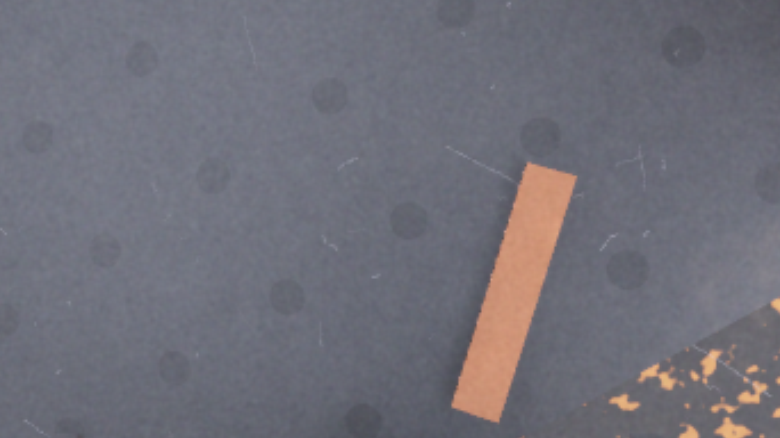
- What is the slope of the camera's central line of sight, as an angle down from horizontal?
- About 83°.
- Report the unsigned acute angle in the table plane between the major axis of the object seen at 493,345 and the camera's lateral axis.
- About 73°.
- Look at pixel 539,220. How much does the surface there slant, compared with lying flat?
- About 0°.
